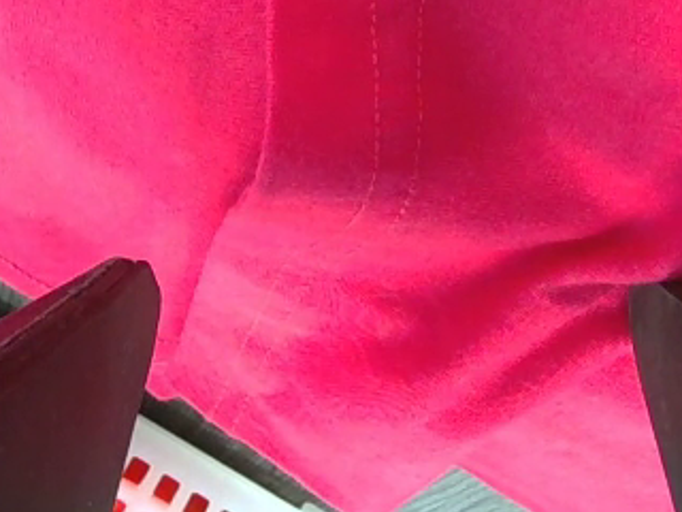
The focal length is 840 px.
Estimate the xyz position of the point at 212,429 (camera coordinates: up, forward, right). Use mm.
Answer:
(-55, 277, -40)

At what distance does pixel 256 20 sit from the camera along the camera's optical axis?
0.417 ft

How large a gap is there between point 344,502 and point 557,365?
0.285 ft

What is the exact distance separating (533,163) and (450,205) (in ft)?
0.05

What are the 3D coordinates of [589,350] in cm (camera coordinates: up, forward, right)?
(-1.7, 14.8, 4.4)

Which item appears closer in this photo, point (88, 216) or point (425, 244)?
point (425, 244)

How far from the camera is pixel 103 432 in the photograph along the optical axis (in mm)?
125

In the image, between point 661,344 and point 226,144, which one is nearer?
point 661,344

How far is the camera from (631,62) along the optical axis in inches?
4.16

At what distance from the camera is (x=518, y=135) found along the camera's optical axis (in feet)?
0.40

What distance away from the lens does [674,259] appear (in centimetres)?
12.6

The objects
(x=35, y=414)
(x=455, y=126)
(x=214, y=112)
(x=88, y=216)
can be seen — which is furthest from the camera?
(x=88, y=216)

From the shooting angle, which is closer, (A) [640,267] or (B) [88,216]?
(A) [640,267]

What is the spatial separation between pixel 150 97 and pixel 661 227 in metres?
0.09

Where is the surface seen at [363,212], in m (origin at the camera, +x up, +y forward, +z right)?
(0.007, 0.138, 0.004)

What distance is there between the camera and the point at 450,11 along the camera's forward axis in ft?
0.37

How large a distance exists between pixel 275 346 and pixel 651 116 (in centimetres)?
9.9

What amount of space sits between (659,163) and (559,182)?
0.59 inches

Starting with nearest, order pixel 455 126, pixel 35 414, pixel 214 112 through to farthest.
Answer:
pixel 35 414, pixel 455 126, pixel 214 112

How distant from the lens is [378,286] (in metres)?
0.16

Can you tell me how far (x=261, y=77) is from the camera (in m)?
0.14

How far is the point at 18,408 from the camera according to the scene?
98 millimetres
